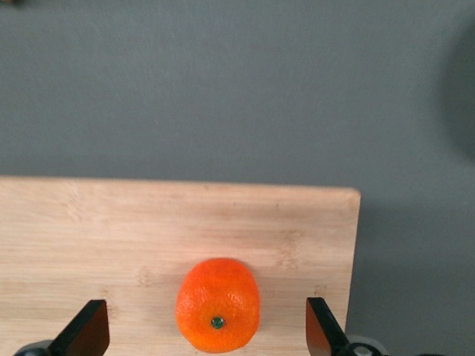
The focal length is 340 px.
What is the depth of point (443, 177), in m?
0.29
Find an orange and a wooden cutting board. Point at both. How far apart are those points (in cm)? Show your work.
Orange: at (217, 304), depth ≈ 24.7 cm
Wooden cutting board: at (79, 232), depth ≈ 28.8 cm
Difference across the image ≈ 12.8 cm
Depth difference = 28.8 − 24.7 = 4.1 cm
Distance = √(difference across the image² + depth difference²) = √(12.8² + 4.1²) = 13.4 cm
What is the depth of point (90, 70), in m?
0.27
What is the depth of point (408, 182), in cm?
29.3
